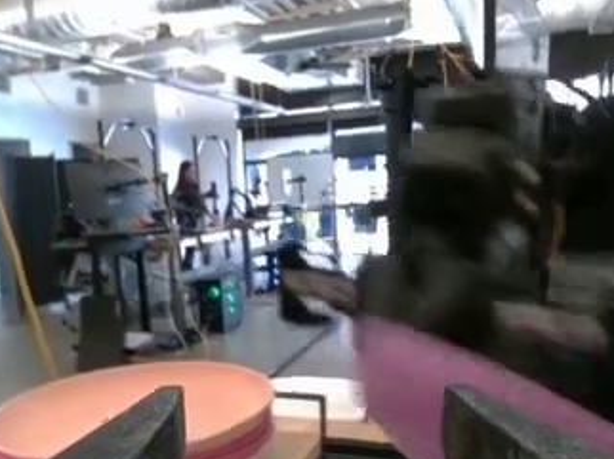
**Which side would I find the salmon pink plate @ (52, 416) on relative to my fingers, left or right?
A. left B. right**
A

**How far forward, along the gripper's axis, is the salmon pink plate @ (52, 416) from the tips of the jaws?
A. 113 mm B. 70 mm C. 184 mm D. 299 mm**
D

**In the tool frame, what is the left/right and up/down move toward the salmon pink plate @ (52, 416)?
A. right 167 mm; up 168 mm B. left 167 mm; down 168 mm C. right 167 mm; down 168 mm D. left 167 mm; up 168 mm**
B

